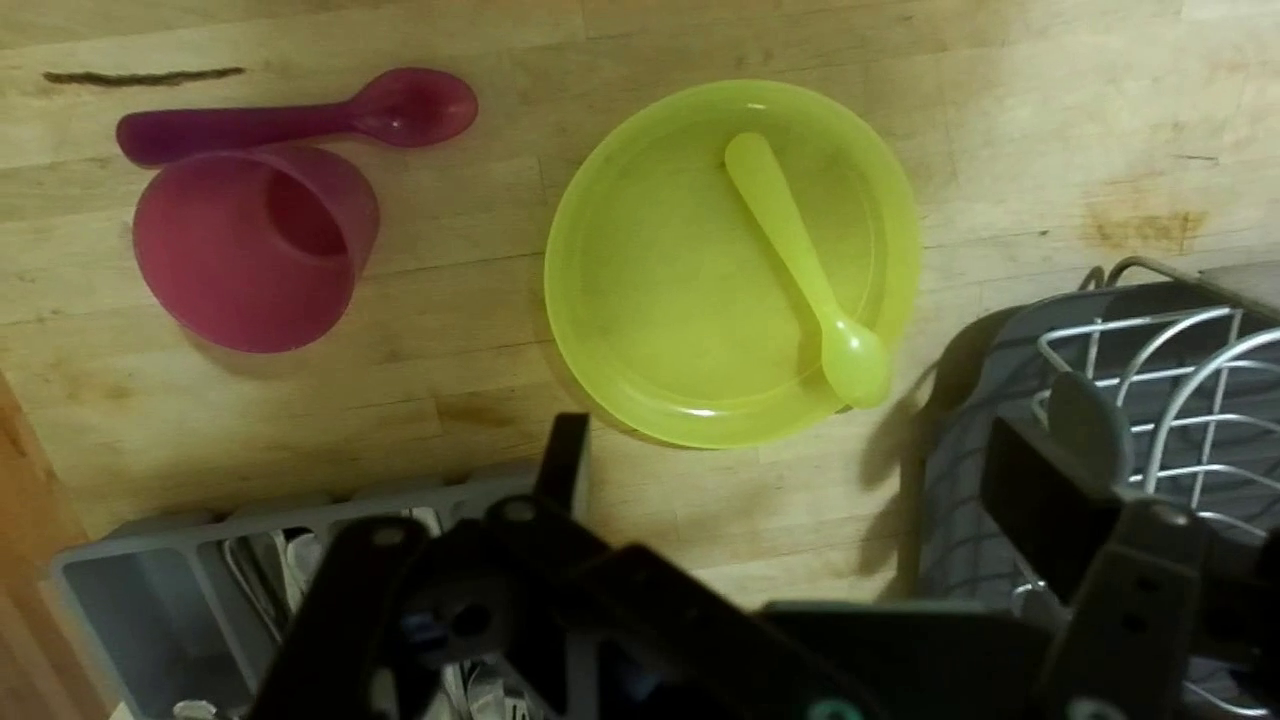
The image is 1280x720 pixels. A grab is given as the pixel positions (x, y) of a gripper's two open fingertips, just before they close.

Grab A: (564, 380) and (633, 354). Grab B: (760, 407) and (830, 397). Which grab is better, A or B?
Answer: A

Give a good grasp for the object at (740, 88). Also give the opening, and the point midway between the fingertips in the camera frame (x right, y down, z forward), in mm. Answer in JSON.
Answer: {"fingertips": [[715, 463], [717, 380]], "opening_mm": 52, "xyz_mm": [39, 33, 405]}

